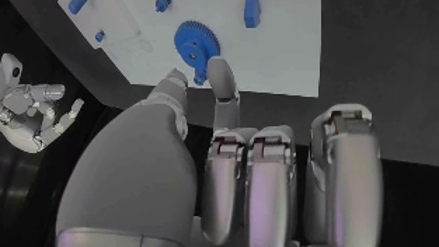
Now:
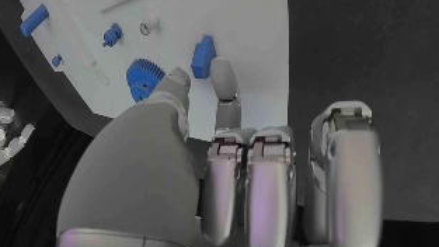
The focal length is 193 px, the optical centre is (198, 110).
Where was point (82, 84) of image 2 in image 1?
[122, 57]
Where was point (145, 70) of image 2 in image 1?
[194, 30]
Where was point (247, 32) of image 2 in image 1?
out of view
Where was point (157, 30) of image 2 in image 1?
out of view
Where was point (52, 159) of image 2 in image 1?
[83, 142]
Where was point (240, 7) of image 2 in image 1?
out of view
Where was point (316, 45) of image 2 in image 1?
out of view
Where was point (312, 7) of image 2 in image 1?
out of view
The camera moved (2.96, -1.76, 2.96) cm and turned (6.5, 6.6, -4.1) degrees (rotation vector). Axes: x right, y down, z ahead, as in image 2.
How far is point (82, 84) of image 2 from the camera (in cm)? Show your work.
In image 1: (122, 57)
Lens distortion: too large to triangulate
Depth ≈ 31.9 cm
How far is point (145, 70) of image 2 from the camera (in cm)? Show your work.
In image 1: (194, 30)
Lens distortion: too large to triangulate
Depth ≈ 18.7 cm
